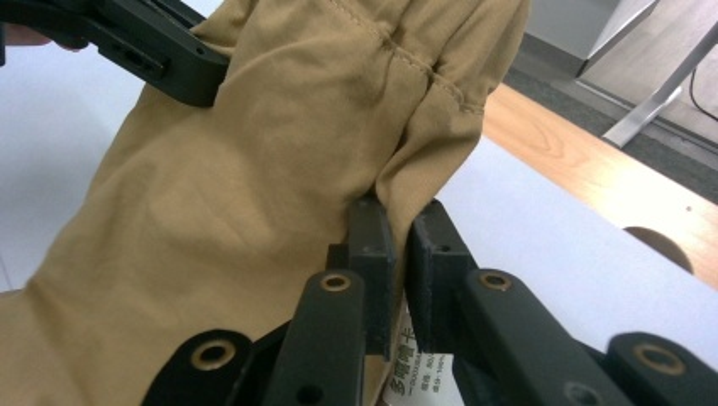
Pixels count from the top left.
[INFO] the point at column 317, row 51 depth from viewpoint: 9.5 centimeters.
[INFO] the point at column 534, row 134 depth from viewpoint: 31.9 centimeters.
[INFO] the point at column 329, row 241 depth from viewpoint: 10.7 centimeters.
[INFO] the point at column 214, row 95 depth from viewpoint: 11.8 centimeters.
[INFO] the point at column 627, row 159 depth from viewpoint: 30.6 centimeters.
